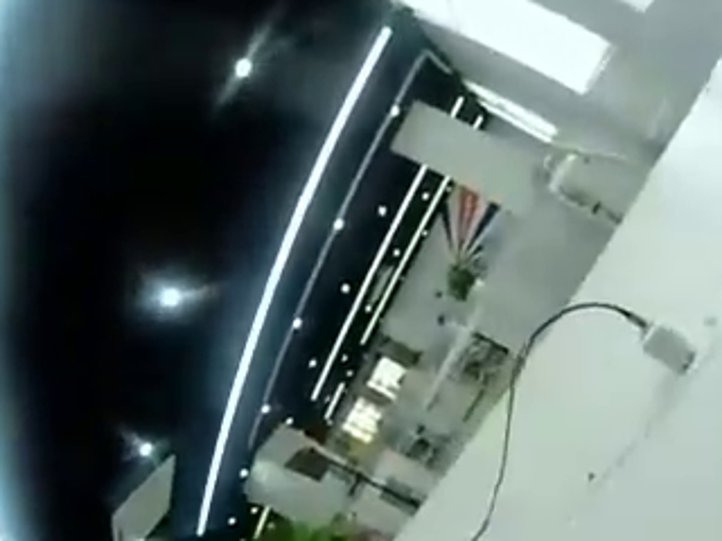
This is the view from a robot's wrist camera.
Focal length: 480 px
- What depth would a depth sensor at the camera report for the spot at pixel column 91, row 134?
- Roughly 2.16 metres.
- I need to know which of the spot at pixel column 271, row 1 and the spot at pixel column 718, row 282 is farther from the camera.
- The spot at pixel column 271, row 1.
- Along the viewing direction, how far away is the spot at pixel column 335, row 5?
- Roughly 3.32 metres.
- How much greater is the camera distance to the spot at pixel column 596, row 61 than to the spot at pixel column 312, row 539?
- Roughly 1.84 metres.
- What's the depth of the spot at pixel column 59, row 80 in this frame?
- Roughly 1.81 metres.
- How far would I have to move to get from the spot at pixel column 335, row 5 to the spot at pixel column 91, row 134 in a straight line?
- Roughly 2.09 metres.
